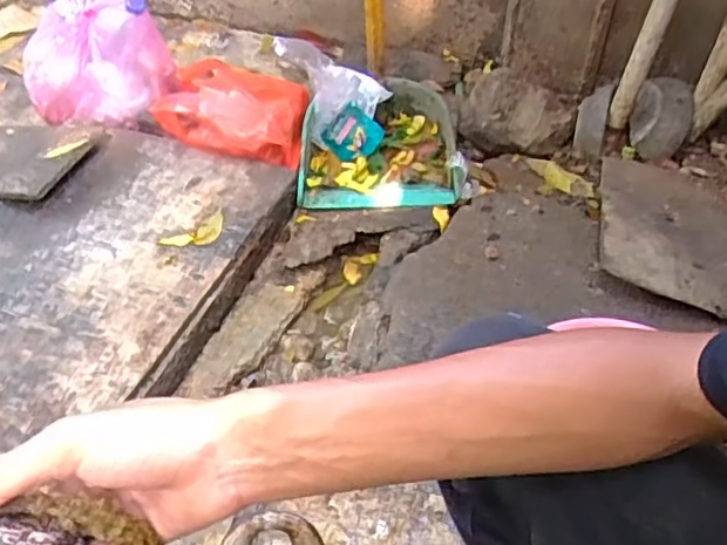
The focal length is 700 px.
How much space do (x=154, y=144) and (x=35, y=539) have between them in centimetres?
102.0

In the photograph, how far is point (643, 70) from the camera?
47.59 inches

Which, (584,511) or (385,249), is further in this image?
(385,249)

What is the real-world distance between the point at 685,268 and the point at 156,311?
2.567 feet

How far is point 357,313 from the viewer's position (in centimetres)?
109.2

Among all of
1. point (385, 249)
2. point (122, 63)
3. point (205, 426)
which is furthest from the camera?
point (122, 63)

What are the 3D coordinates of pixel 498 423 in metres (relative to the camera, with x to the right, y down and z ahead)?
(0.069, 0.077, 0.353)

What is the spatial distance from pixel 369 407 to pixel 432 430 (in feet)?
0.110

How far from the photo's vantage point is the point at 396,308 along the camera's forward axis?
40.46 inches

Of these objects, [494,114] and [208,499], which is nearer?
[208,499]

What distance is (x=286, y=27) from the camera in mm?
1619

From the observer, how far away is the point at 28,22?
5.305ft

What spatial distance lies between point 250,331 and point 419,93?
569 mm

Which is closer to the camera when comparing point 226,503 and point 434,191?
point 226,503

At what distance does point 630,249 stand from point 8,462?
92.7 cm

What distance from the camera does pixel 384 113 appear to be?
133.5cm

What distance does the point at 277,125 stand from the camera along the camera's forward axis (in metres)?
1.214

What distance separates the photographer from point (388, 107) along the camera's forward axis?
4.352ft

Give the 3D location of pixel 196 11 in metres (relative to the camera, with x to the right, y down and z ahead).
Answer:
(-0.386, -0.608, 1.650)

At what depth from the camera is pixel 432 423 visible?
1.144 ft

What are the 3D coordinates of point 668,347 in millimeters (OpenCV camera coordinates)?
(167, 41, 371)

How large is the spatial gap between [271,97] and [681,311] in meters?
0.778

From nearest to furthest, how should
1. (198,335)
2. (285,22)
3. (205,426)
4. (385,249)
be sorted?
(205,426), (198,335), (385,249), (285,22)
